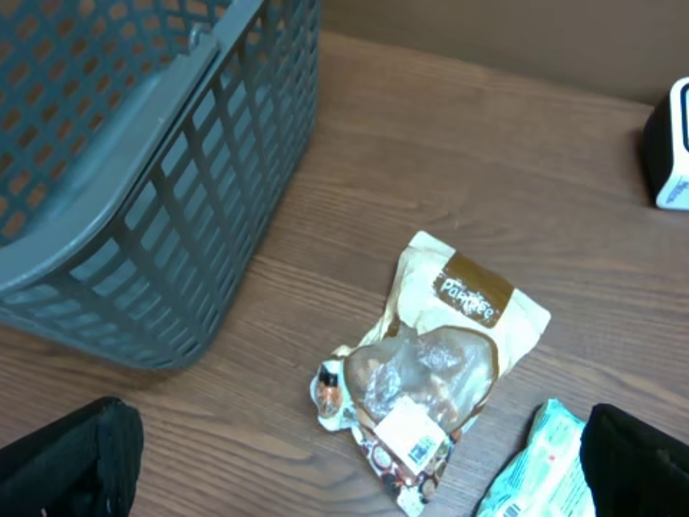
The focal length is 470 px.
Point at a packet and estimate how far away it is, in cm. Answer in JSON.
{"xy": [402, 388], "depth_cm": 38.7}
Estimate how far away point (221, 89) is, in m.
0.286
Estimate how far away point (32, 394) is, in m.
0.426
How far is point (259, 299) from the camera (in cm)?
46.9
